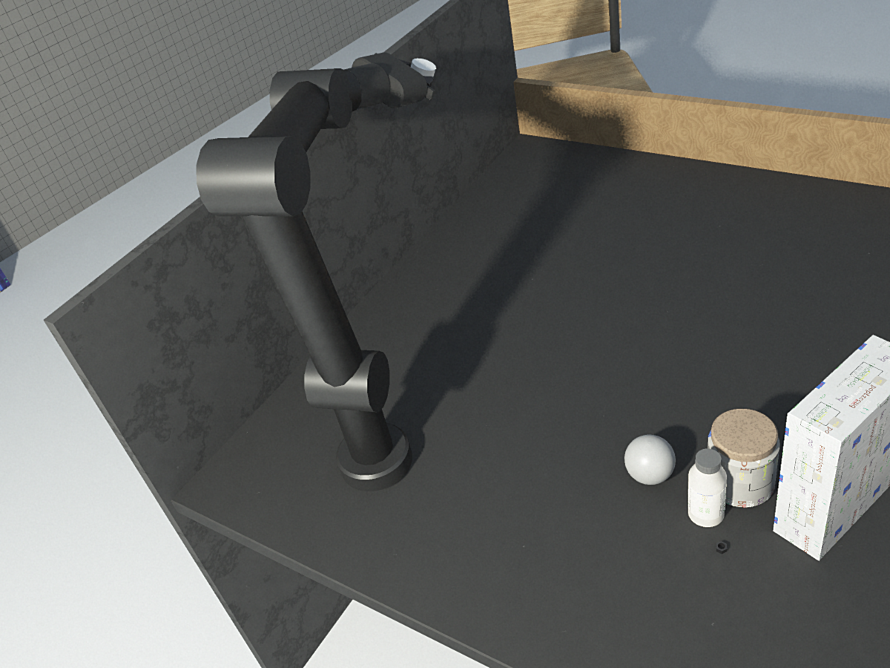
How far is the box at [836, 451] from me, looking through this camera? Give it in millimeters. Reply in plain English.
Looks like 929 millimeters.

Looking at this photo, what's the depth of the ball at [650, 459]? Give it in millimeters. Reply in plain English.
1142 millimeters.

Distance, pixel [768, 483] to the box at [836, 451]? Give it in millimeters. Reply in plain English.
It comes to 188 millimeters.

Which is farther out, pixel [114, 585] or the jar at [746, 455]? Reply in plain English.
Pixel [114, 585].

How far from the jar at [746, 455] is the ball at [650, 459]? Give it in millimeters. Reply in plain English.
127 millimeters or so.

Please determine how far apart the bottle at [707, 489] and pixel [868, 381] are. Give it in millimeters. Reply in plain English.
226 millimeters

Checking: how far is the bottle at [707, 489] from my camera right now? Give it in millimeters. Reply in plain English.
Depth: 1071 millimeters.

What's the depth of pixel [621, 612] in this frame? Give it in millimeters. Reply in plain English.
Its depth is about 1052 millimeters.

